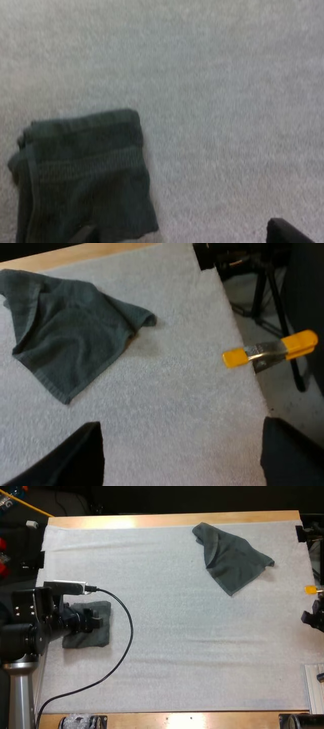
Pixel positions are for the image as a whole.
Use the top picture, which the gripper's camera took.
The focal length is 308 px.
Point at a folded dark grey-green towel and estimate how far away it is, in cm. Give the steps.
Pixel: (86, 171)
Opposite edges: (18, 189), (148, 171)
Size in pixels = √((148 - 18)² + (189 - 171)²) = 131 px
Real size ≈ 13.5 cm
Depth = focal length × real size / size in pixels = 308 × 13.5 / 131 = 31.7 cm
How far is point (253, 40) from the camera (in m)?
0.411
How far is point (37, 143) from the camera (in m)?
0.336
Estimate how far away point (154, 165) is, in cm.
35.7
